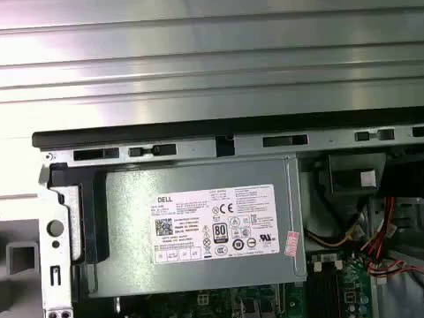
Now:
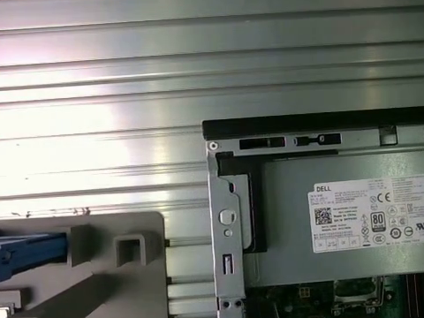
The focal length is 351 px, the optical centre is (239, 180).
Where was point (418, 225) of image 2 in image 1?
[261, 237]
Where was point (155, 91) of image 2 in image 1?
[63, 97]
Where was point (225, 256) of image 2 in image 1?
[53, 268]
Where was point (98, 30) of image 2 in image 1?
[6, 35]
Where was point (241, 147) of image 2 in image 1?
[75, 159]
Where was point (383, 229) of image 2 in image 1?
[226, 240]
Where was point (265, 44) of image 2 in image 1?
[174, 50]
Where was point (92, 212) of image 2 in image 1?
[0, 218]
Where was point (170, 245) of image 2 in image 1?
hidden
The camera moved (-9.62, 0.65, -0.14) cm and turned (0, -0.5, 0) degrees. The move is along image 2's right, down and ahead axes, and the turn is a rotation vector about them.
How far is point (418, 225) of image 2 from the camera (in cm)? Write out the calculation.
In image 1: (261, 237)
Lens distortion: small
Without the rotation = (261, 237) rotated by (0, 0.5, 0) degrees = (264, 237)
Disparity in x = 264 - 418 = -154 px
Pixels from centre = 264 - 239 = 25 px
Depth = (focal length × move right - pixels from centre × move ahead) / disparity = (351 × (-9.62) - 25 × (-0.14)) / (-154) = (-3376.62 - (-3.5)) / (-154) = -3373.12 / (-154) = 21.9 cm
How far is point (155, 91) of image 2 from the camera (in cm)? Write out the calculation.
In image 1: (63, 97)
Lens distortion: small
Without the rotation = (63, 97) rotated by (0, 0.5, 0) degrees = (67, 97)
Disparity in x = 67 - 155 = -88 px
Pixels from centre = 67 - 239 = -172 px
Depth = (focal length × move right - pixels from centre × move ahead) / disparity = (351 × (-9.62) - (-172) × (-0.14)) / (-88) = (-3376.62 - 24.08) / (-88) = -3400.7 / (-88) = 38.6 cm
